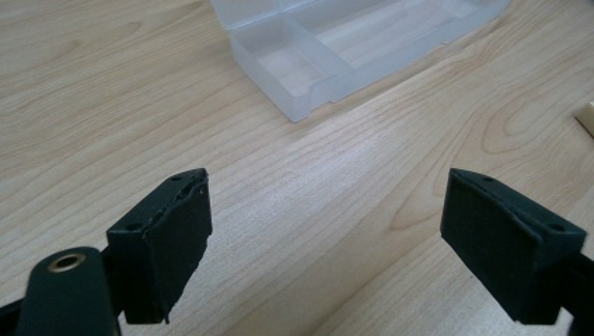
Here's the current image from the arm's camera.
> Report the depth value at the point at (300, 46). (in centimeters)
The point at (300, 46) sits 20.6 cm from the camera.
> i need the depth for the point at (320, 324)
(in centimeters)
The camera sees the point at (320, 324) at a depth of 12.0 cm.
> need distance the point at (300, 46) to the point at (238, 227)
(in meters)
The vector from the point at (300, 46) to the point at (238, 227) has a length of 0.131 m.
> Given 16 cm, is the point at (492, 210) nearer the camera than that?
Yep.
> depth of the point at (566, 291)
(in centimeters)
The range from the camera to the point at (566, 291) is 6.1 cm.
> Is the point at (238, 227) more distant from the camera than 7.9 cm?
Yep.
